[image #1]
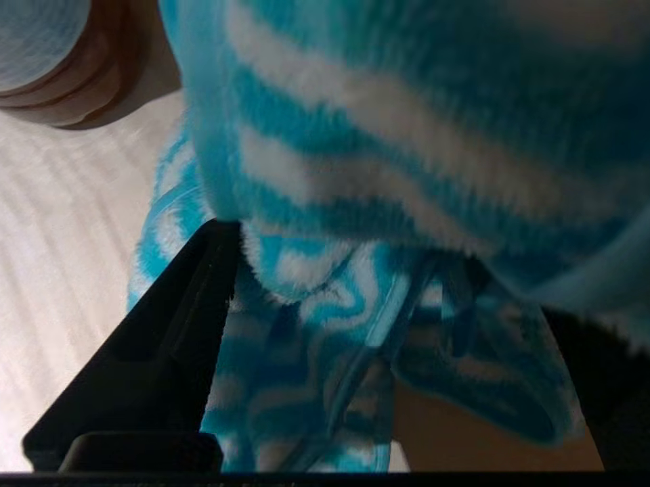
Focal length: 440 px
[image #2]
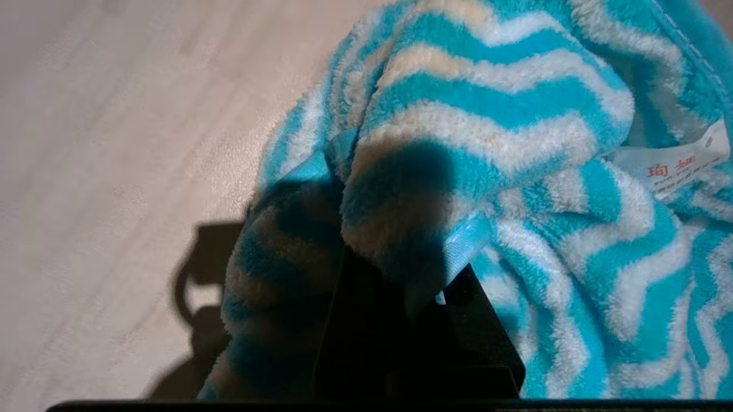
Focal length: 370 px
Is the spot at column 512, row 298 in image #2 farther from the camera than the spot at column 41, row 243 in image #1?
no

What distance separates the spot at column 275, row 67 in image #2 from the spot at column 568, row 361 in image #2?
roughly 16.2 centimeters

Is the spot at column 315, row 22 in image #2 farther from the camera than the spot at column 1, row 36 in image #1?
yes

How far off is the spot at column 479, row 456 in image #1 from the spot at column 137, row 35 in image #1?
roughly 22.4 centimeters

